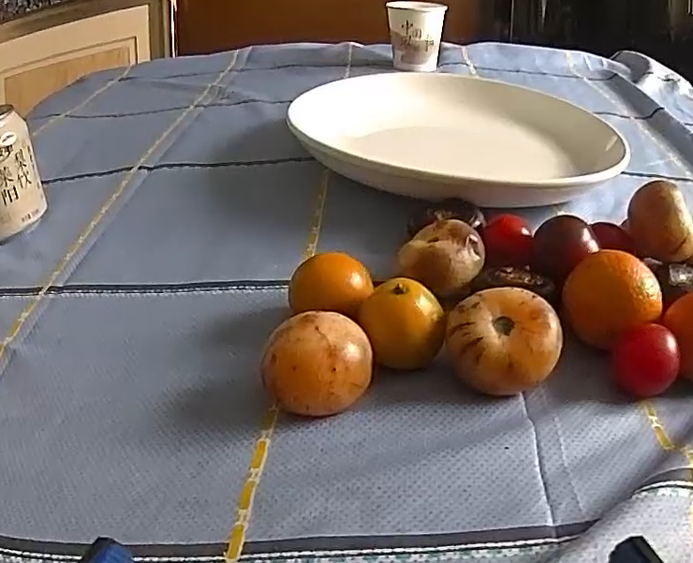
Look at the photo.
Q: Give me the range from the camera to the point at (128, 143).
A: The distance from the camera to the point at (128, 143) is 502 mm.
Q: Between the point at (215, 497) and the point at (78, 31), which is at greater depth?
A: Of the point at (215, 497) and the point at (78, 31), the one sitting further away is the point at (78, 31).
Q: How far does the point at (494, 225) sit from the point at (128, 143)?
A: The straight-line distance between the point at (128, 143) and the point at (494, 225) is 358 mm.
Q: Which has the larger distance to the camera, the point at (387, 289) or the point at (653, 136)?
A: Given the point at (387, 289) and the point at (653, 136), the farther one from the lens is the point at (653, 136).
